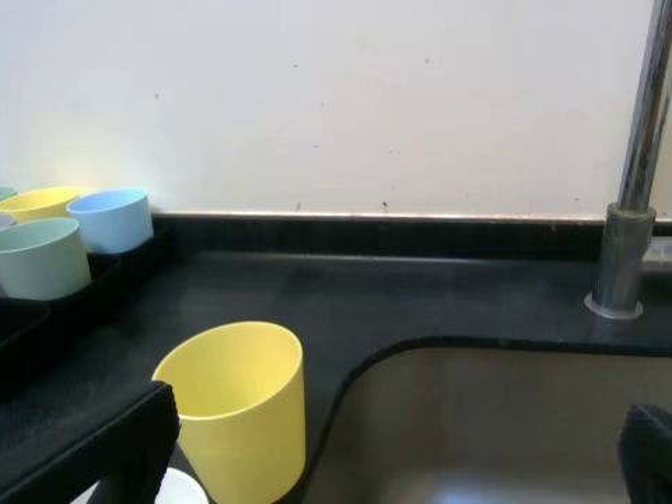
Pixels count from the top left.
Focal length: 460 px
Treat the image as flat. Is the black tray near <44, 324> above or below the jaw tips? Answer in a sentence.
In the image, the black tray near <44, 324> is above the jaw tips.
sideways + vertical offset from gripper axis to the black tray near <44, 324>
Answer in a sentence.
Shift 0.289 metres left and 0.145 metres down.
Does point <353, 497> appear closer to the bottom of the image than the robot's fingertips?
Yes.
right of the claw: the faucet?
yes
